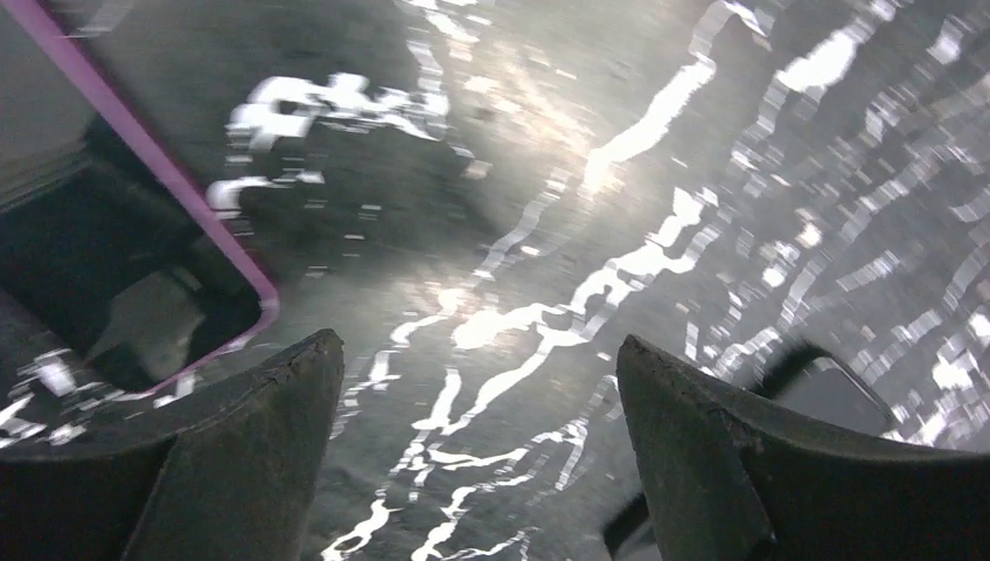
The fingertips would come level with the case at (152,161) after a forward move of 4.7 cm.
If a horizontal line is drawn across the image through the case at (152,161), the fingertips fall below it.
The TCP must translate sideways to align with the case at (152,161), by 10.1 cm to the left.
